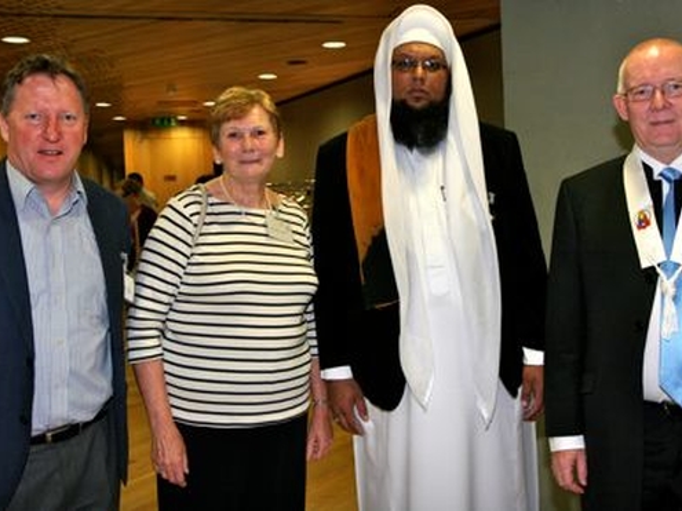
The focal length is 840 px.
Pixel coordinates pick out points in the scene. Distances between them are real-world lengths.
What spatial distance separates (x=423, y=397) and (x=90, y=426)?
931 millimetres

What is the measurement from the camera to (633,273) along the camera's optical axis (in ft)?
6.84

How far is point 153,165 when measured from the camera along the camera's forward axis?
1472 cm

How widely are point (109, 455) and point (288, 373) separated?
1.73ft

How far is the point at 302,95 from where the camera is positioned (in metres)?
10.9

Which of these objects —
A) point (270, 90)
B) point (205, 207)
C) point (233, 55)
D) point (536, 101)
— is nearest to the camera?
point (205, 207)

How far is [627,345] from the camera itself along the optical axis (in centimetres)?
207

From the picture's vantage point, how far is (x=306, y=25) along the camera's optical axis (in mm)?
6420

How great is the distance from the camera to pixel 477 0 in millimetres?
5628

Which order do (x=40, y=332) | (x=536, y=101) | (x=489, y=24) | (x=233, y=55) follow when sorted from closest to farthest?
(x=40, y=332) → (x=536, y=101) → (x=489, y=24) → (x=233, y=55)

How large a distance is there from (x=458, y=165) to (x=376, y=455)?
932 millimetres

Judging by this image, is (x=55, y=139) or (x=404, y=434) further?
(x=404, y=434)

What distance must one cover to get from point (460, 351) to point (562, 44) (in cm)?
152

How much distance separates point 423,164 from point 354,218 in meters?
0.27

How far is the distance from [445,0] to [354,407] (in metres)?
3.72

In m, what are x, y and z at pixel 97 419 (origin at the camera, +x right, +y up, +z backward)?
(-0.62, -0.42, -2.18)

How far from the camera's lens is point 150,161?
14.7 m

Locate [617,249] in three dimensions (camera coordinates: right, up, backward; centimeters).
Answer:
(70, 1, -212)

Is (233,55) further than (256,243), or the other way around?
(233,55)

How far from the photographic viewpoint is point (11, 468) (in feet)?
6.38

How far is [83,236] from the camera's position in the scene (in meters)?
2.15

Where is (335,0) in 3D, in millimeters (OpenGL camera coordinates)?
(-36, 1666, -5515)

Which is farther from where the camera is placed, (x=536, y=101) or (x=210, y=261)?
(x=536, y=101)
